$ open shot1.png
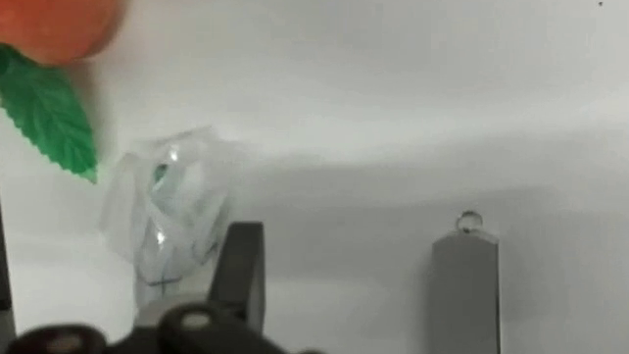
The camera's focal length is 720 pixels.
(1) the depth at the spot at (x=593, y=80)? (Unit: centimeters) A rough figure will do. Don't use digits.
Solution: nineteen centimetres
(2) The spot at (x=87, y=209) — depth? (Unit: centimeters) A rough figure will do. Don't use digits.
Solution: twenty-five centimetres
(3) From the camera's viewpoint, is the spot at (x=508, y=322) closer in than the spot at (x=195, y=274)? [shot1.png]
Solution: yes
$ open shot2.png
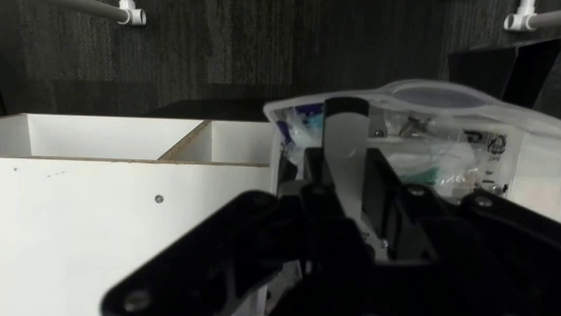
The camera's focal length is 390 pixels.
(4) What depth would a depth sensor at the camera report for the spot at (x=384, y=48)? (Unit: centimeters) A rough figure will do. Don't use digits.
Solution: one hundred eleven centimetres
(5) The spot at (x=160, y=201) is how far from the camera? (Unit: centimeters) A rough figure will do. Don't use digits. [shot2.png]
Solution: thirty-five centimetres
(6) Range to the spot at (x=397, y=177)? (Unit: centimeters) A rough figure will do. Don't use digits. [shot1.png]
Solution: twenty-one centimetres
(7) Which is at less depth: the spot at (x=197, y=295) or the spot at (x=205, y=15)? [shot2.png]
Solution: the spot at (x=197, y=295)
